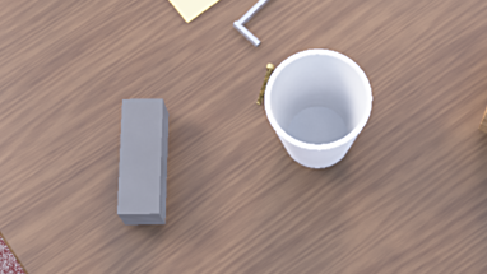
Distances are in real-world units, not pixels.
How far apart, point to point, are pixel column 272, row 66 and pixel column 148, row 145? about 12 cm
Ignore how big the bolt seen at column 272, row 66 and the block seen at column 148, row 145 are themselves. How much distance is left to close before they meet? about 7 cm
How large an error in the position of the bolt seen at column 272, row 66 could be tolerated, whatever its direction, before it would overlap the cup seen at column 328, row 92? about 2 cm
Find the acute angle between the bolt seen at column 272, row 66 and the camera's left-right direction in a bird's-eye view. about 73 degrees
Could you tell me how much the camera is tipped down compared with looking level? about 71 degrees
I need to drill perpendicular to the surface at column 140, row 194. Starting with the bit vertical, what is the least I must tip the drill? about 0 degrees
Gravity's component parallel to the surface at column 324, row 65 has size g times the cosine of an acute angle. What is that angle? about 8 degrees
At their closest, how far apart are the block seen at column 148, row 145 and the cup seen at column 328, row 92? about 8 cm
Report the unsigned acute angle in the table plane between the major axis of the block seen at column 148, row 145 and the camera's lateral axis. about 89 degrees
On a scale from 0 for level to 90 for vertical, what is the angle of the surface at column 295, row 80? about 82 degrees
